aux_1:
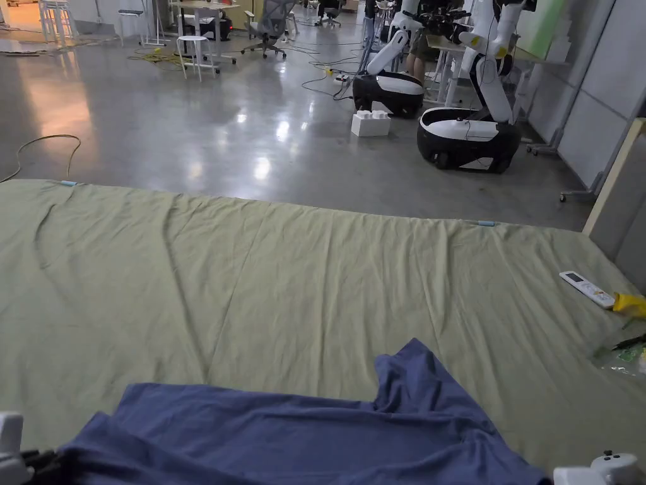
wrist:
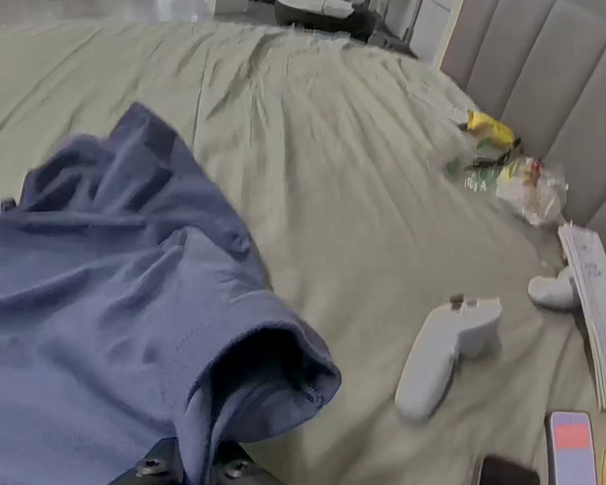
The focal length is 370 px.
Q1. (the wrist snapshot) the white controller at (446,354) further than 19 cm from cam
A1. yes

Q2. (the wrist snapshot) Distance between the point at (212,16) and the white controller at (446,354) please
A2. 322 cm

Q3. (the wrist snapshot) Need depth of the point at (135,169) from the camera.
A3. 30 cm

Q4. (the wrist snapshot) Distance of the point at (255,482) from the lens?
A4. 8 cm

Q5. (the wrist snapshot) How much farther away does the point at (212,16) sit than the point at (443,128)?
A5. 207 cm

